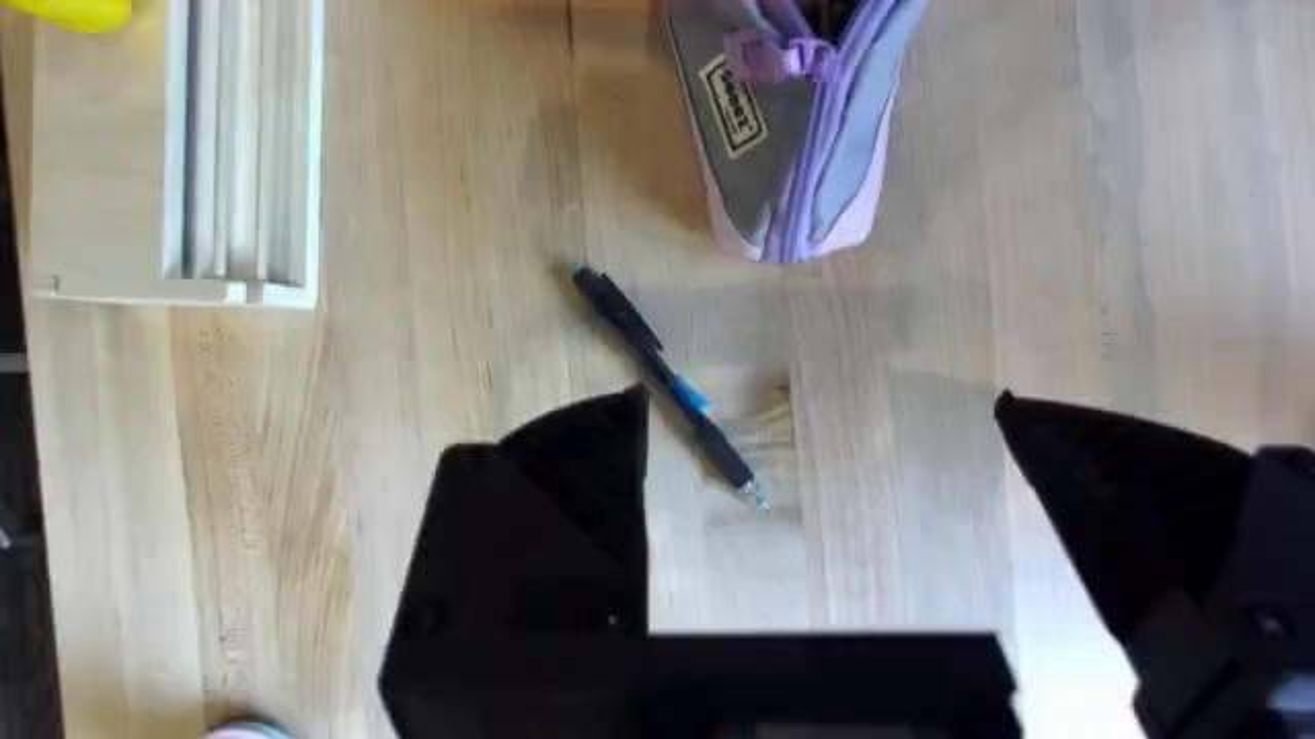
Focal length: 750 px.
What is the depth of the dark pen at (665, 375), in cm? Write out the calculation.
True span ≈ 14.6 cm
Edge pixels: (581, 266), (768, 508)
Apparent span = √((768 - 581)² + (508 - 266)²) = 306 px
Depth = focal length × true span / apparent span = 750 × 14.6 / 306 = 35.8 cm
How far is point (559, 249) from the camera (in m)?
0.37
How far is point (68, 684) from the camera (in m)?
0.41
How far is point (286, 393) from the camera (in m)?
0.39
